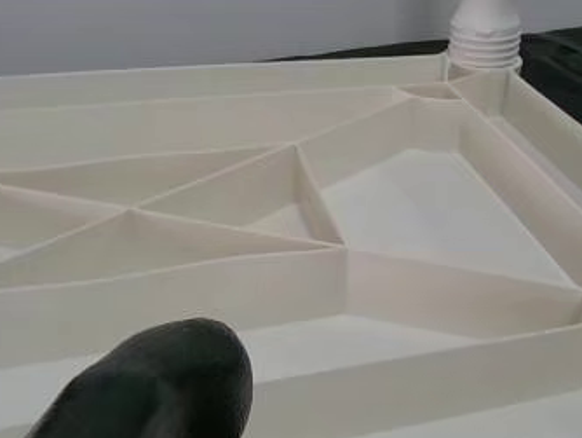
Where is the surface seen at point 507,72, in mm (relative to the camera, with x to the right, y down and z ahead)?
(141, -95, 457)

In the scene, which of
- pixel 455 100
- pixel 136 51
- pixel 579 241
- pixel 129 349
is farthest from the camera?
pixel 136 51

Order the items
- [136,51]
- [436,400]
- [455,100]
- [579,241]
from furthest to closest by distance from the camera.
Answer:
[136,51] > [455,100] > [579,241] > [436,400]

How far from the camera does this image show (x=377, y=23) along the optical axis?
593mm

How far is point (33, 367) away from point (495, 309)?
0.18 m

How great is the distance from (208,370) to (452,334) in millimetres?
213

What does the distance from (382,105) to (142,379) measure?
0.38 meters

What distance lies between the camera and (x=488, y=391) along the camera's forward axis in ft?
0.78

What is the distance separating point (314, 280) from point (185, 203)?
0.07m

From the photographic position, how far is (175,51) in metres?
0.55

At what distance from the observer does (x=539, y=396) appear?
0.24 metres

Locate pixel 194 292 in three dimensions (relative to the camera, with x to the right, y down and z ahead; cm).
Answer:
(-3.7, 2.9, 28.5)

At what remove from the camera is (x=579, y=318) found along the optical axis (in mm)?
270

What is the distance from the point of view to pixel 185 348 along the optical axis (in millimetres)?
88

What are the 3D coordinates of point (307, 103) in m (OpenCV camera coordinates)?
(0.012, -0.067, 0.430)

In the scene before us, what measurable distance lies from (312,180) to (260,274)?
2.95 inches

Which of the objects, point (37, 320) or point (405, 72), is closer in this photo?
point (37, 320)

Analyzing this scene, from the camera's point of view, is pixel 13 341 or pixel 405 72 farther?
pixel 405 72

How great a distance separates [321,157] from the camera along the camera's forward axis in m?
0.38

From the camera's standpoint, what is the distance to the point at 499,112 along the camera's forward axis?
447 millimetres

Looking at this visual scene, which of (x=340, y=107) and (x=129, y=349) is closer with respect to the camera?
(x=129, y=349)

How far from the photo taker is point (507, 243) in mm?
341

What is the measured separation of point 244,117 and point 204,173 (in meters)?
0.07
